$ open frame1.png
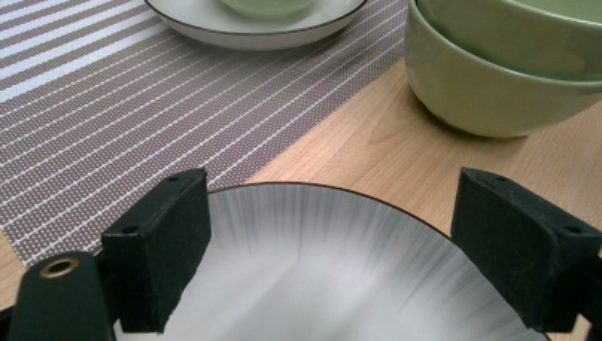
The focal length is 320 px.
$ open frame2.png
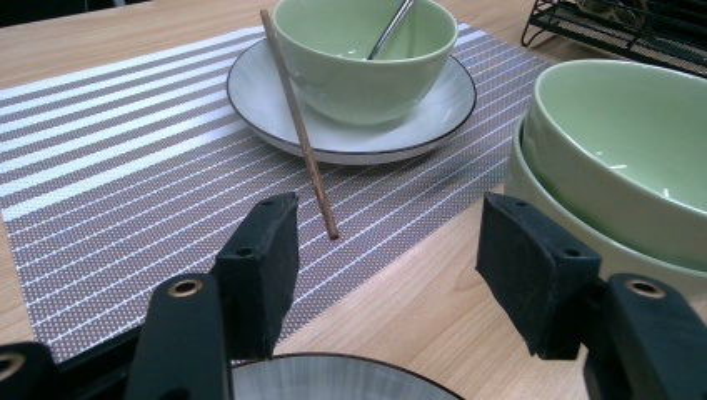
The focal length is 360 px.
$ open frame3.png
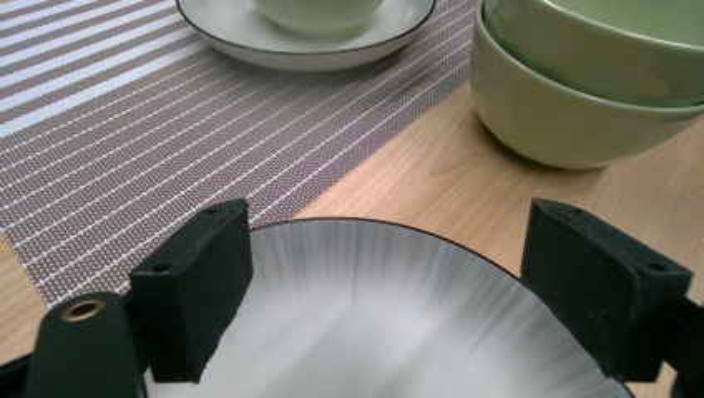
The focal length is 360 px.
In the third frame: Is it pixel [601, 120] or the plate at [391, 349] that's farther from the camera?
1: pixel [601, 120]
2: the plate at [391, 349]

1

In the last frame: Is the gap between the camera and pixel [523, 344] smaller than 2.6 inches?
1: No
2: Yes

1

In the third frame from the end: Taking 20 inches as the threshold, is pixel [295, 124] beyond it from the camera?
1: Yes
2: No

2

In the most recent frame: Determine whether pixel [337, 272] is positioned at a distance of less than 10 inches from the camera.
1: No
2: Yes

2

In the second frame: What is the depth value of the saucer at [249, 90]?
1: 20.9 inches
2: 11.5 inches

2

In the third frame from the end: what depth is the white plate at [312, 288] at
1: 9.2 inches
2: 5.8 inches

2

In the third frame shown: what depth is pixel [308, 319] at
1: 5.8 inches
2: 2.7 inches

1

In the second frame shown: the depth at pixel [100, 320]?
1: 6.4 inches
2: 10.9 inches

1

